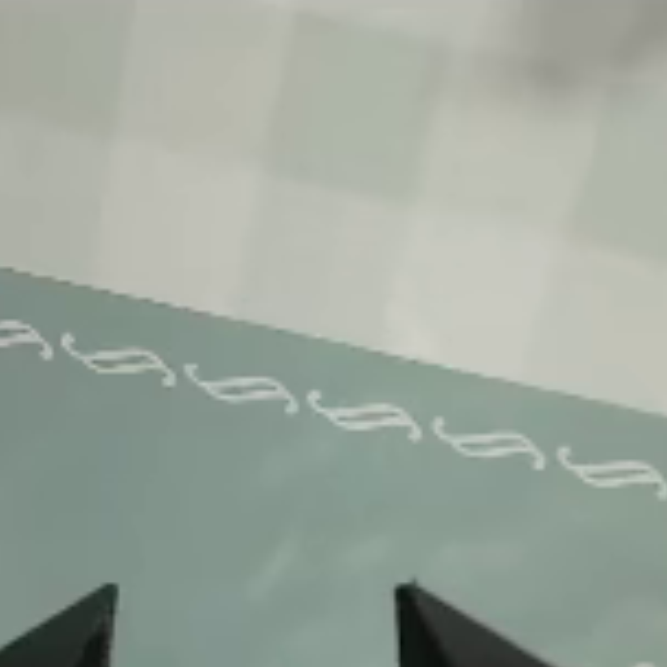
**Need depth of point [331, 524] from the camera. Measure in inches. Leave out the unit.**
11.5

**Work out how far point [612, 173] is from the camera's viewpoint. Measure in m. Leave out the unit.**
0.265

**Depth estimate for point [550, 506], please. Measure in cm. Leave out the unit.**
28.8

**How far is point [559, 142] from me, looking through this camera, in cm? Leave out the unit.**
26.4

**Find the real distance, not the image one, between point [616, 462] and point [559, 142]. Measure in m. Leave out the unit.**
0.089

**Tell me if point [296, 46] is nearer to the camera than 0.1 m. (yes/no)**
no

